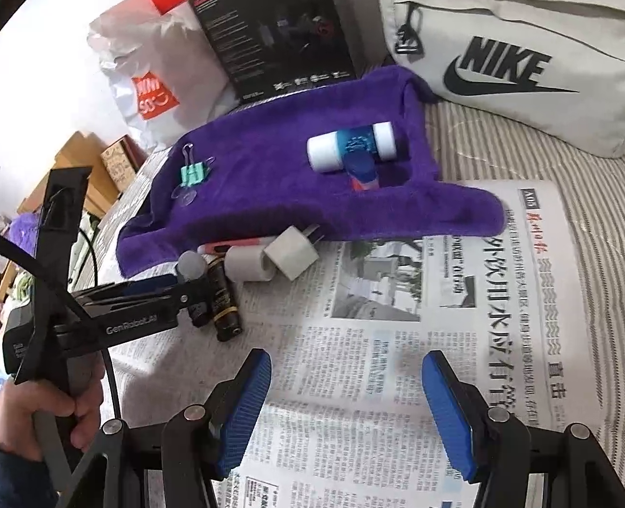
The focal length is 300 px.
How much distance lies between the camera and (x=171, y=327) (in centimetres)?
17.1

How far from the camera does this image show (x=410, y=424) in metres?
0.137

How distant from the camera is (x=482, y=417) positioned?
0.065m

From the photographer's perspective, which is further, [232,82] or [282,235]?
[232,82]

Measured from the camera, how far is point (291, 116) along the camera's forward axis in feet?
1.176

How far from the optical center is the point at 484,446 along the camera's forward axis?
0.182 ft

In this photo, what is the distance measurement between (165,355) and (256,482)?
5.43 inches

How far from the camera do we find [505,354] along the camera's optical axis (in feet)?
0.460

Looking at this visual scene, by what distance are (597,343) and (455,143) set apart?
223mm

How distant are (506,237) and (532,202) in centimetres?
4.0

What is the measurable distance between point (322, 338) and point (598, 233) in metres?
0.234

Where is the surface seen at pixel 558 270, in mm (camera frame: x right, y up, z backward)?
(164, -7, -149)

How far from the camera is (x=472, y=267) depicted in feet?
0.588

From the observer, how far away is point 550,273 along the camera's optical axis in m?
0.151

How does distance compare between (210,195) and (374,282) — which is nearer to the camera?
(374,282)

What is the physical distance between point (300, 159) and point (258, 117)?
0.397 ft

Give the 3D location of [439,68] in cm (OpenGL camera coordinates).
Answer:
(13.0, 20.8, -25.7)

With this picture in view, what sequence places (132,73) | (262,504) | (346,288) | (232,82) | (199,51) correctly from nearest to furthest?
1. (262,504)
2. (346,288)
3. (132,73)
4. (199,51)
5. (232,82)

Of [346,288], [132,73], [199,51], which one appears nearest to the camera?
[346,288]

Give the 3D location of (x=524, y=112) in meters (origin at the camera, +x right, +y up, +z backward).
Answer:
(0.209, 0.153, -0.220)

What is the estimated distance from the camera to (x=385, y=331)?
0.179 meters

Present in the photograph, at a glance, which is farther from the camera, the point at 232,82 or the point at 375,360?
the point at 232,82

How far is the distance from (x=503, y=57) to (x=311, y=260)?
0.267 m
